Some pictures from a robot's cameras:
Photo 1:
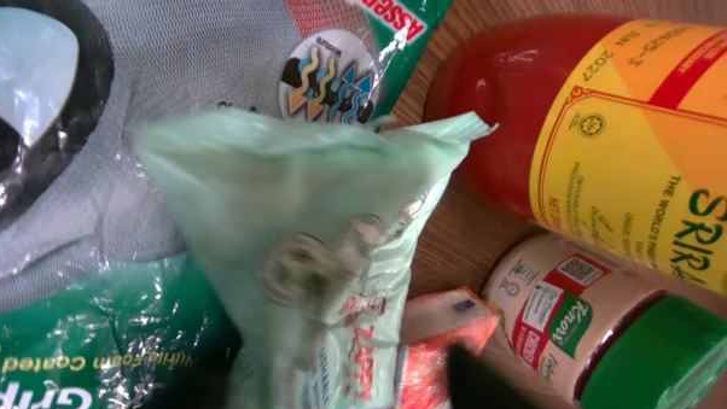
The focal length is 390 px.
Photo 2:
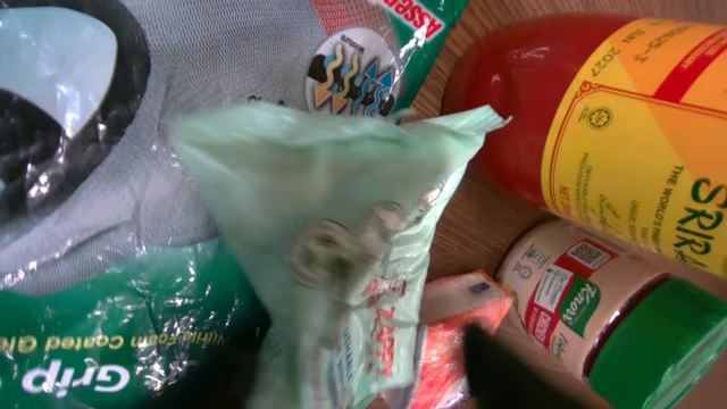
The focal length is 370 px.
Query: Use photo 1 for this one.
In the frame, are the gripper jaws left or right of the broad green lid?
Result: left
